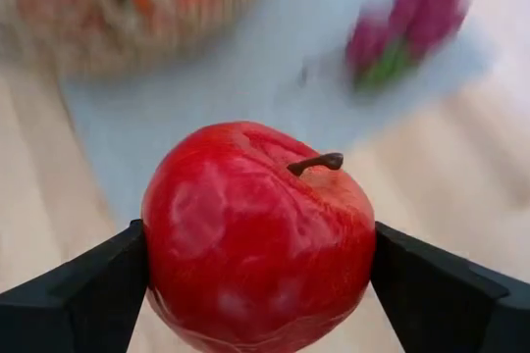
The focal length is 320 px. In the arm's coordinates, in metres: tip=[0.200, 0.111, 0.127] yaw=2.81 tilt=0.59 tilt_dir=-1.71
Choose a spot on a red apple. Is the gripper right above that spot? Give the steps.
Red apple: at (258, 238)
Going straight down, the gripper lands at: (262, 233)
Gap right in the image ≈ 0.000 m
Gap up in the image ≈ -0.003 m
Image right, in the arm's axes = (cos(yaw), sin(yaw)) = (cos(2.81), sin(2.81)) = (-0.946, 0.326)
Image up, in the arm's axes = (-sin(yaw), cos(yaw)) = (-0.326, -0.946)
Move = gap right × image right + gap up × image up = 0.000 × (-0.946, 0.326) + (-0.003) × (-0.326, -0.946) = (0.001, 0.003) m
New position = tip + move = (0.200, 0.111) + (0.001, 0.003) = (0.201, 0.114) m
Length of the move = √(0.001² + 0.003²) = 0.003 m
Lined up (within 0.02 m)? 0.003 < 0.02, so yes
